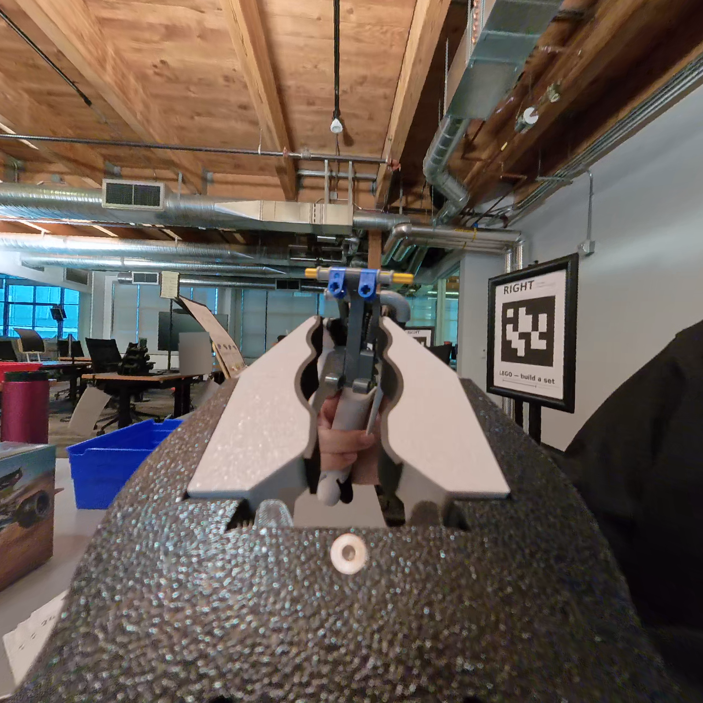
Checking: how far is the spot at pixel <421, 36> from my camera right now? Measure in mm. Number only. 1873
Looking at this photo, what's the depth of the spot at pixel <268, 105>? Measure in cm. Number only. 246.7
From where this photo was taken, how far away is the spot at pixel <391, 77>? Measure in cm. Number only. 256.0
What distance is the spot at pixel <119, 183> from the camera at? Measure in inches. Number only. 131.3
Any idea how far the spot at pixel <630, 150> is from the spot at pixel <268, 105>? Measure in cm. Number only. 304.2
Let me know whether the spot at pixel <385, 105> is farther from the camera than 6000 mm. no
